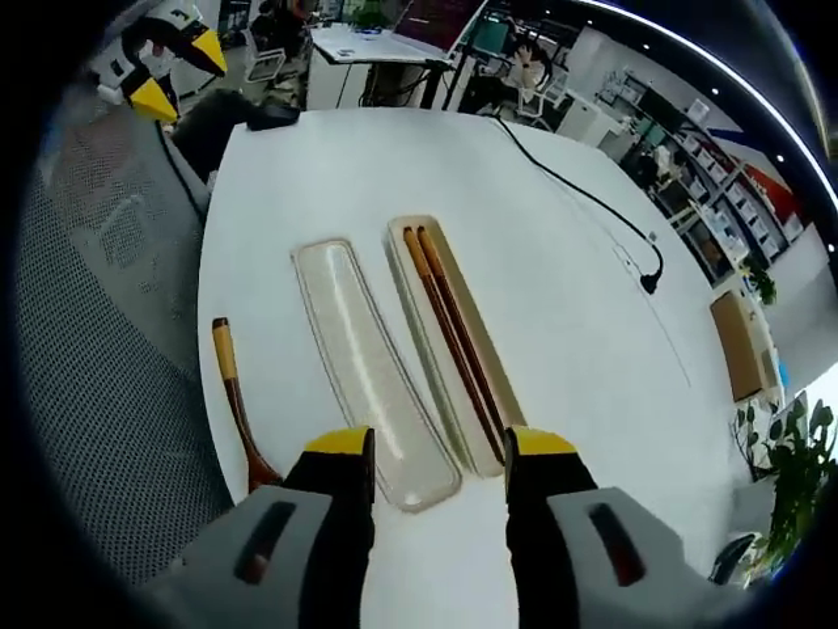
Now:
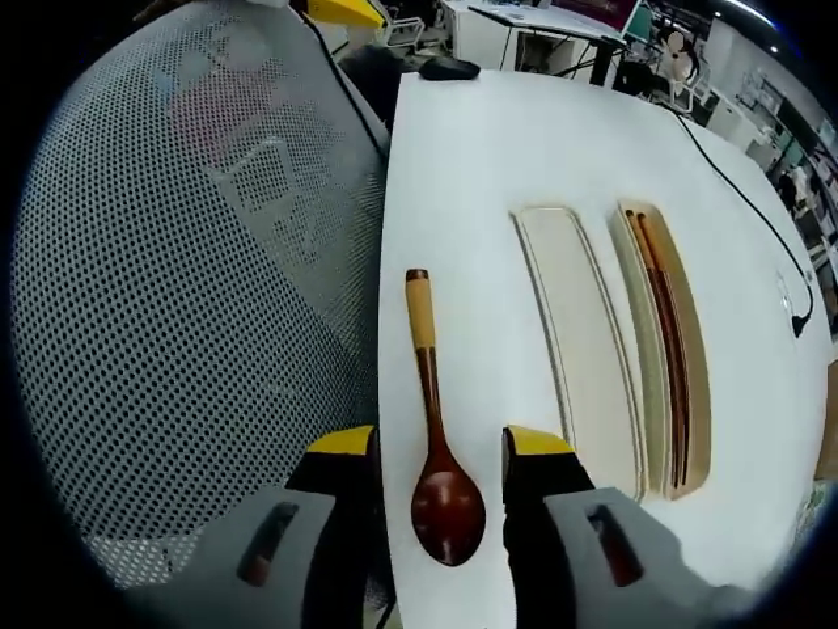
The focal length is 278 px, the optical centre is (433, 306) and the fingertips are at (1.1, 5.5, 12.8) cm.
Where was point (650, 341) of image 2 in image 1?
[425, 340]
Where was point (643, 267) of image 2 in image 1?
[416, 276]
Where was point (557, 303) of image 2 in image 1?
[328, 324]
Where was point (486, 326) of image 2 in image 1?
[272, 354]
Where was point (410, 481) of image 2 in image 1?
[243, 487]
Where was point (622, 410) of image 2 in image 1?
[408, 406]
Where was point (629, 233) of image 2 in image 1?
[401, 249]
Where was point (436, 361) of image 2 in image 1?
[239, 388]
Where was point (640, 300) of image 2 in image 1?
[411, 306]
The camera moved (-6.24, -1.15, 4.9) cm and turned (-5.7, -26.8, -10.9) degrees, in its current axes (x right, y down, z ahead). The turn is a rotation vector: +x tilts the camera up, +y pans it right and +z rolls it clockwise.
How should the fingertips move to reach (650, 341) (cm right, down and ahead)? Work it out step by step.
Same point in image 1: (425, 340)
Lens distortion: too large to triangulate
Estimated depth ≈ 14.9 cm
Right of the camera ≈ 15.1 cm
Down from the camera ≈ 2.4 cm
From the fingertips = (right, down, depth) - fingertips = (15.1, 2.4, 14.9) - (1.1, 5.5, 12.8) = (14.0, -3.1, 2.1) cm
Between the fingers? no
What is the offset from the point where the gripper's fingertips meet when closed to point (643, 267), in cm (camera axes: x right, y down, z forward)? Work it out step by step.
Same point in image 1: (416, 276)
Lens distortion: too large to triangulate
Estimated depth ≈ 16.0 cm
Right of the camera ≈ 15.5 cm
Down from the camera ≈ -2.8 cm
From the fingertips = (right, down, depth) - fingertips = (15.5, -2.8, 16.0) - (1.1, 5.5, 12.8) = (14.4, -8.3, 3.2) cm
Between the fingers? no
